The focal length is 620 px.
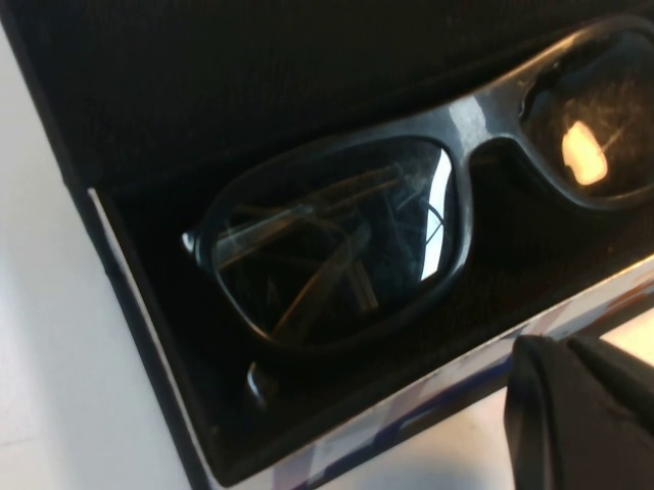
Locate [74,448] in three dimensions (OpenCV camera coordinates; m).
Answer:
(-0.049, 0.037, 0.122)

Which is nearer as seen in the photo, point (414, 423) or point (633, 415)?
point (633, 415)

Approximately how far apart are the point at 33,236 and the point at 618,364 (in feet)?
0.407

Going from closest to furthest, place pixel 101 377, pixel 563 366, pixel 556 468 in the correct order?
pixel 556 468
pixel 563 366
pixel 101 377

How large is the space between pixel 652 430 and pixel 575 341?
1.09 inches

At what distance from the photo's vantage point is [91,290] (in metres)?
0.139

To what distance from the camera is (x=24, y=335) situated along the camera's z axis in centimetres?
13.2

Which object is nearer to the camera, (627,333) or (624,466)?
(624,466)

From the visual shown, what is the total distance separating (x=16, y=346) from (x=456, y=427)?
3.70 inches

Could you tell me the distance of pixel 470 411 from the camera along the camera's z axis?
0.134m

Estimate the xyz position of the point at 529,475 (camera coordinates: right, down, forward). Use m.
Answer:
(0.033, 0.034, 0.099)

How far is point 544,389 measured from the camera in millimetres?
91

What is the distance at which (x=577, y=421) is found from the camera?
8.2 centimetres

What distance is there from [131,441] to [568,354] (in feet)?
0.275

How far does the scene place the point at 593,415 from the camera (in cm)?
8.4

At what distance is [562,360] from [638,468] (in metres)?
0.030

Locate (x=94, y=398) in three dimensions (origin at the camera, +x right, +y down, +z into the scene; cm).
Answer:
(-4.7, 2.9, 12.7)

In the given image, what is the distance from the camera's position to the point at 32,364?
129 millimetres

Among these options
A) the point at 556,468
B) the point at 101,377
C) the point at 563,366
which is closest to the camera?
the point at 556,468

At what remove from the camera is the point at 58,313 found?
0.445 feet

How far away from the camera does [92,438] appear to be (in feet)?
0.405

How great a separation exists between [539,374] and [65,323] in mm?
97
